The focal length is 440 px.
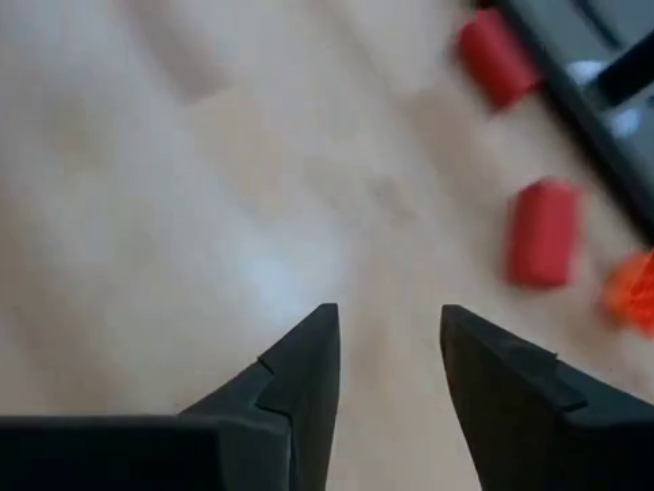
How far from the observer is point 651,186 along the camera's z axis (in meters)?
0.29

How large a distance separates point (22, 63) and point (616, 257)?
38.4 centimetres

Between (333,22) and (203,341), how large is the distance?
218mm

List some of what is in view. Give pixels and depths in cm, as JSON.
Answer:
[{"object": "red block", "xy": [545, 233], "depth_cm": 26.2}]

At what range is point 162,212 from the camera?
9.89 inches

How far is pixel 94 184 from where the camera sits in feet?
0.82

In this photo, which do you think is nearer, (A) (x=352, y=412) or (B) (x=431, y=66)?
(A) (x=352, y=412)

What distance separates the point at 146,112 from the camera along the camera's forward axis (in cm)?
26.3

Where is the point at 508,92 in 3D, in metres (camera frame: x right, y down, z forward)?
(0.122, -0.103, 0.291)

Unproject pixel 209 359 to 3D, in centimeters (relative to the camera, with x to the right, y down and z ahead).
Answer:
(-6.1, 6.0, 23.7)

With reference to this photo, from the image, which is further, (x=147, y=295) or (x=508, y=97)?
(x=508, y=97)

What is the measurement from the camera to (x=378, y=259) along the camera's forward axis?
0.864 ft

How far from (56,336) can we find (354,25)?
0.841 ft

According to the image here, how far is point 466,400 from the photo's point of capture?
0.289 ft

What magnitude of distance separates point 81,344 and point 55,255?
48mm

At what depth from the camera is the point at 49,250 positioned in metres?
0.24

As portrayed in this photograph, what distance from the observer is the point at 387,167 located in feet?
0.91

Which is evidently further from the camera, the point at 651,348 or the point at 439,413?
the point at 651,348
